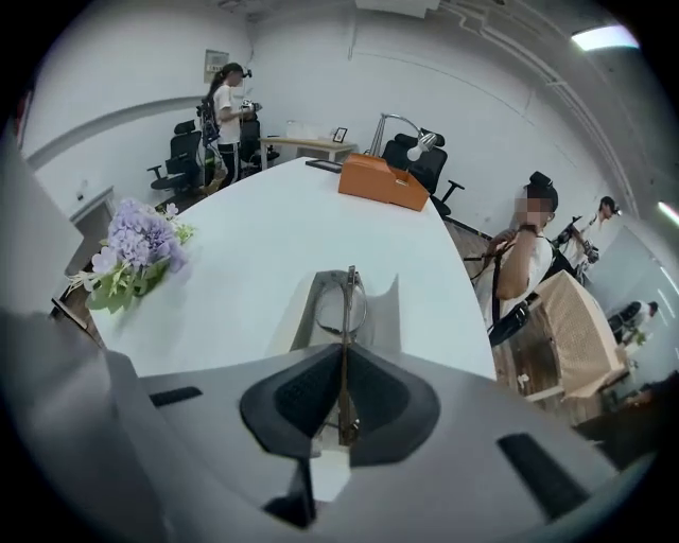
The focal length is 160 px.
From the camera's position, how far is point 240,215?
0.868 ft

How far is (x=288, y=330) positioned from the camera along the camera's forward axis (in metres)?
0.138

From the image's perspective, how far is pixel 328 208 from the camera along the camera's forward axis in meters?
0.325

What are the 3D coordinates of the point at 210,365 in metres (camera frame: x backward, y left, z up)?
(-0.110, 0.130, -0.097)

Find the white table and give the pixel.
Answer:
(265, 245)

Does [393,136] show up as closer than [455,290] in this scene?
No

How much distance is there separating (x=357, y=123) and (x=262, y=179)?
2.410m

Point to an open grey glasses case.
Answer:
[303,315]

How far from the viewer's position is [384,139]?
6.443 feet

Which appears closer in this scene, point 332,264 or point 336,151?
point 332,264

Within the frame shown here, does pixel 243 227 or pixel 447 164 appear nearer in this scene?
pixel 243 227

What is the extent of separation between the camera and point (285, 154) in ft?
8.030

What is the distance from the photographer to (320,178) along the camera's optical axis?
0.480 m

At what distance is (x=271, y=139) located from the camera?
1239 millimetres

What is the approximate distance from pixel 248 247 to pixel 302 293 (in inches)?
4.54

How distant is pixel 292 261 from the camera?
202mm

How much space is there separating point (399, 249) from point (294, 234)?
0.173 m

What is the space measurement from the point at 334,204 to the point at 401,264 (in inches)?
8.31

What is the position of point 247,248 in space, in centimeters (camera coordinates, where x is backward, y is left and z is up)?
(-20.6, 14.0, 2.4)
